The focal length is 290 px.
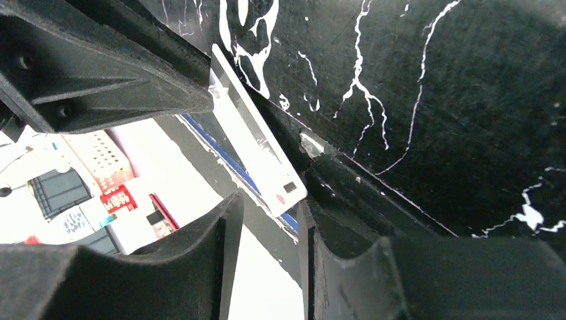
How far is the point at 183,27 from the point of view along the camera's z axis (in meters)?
0.166

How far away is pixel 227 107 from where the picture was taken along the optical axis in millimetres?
154

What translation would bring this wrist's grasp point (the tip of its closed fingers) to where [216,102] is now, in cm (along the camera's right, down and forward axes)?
(-2.9, -5.1, 1.1)

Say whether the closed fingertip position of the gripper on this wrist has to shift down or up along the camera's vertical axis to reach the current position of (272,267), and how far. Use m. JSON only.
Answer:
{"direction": "down", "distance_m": 0.062}

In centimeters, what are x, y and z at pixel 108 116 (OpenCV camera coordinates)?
(-9.0, -2.4, 14.8)

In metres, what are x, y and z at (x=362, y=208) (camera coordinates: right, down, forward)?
(0.033, 0.019, 0.121)

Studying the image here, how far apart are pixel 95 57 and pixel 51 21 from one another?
0.021 meters

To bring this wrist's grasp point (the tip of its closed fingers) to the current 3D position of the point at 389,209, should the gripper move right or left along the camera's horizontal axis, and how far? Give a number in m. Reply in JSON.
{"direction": "right", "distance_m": 0.048}

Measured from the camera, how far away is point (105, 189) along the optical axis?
2.067ft

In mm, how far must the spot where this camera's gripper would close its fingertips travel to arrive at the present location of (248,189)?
43

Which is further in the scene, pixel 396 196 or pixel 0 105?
pixel 0 105

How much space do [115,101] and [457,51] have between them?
0.148 m

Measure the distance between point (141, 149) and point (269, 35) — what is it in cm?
40.7

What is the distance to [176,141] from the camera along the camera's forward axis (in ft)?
0.903

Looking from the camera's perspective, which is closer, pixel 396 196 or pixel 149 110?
pixel 396 196

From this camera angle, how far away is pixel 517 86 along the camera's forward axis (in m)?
0.061

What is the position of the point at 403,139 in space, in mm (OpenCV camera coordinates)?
(37, -7, 88)

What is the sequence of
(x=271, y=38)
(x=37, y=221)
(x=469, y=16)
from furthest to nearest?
(x=37, y=221)
(x=271, y=38)
(x=469, y=16)

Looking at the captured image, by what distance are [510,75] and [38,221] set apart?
9.947 ft

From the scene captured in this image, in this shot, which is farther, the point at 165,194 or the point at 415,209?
the point at 165,194

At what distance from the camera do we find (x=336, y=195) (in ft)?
0.430

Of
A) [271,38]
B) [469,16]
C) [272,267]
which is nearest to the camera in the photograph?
[469,16]

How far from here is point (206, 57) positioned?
162mm

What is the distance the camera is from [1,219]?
2.252 m

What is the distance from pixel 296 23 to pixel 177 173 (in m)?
0.270

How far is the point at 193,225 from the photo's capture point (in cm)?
9.6

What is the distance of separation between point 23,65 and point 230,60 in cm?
8.6
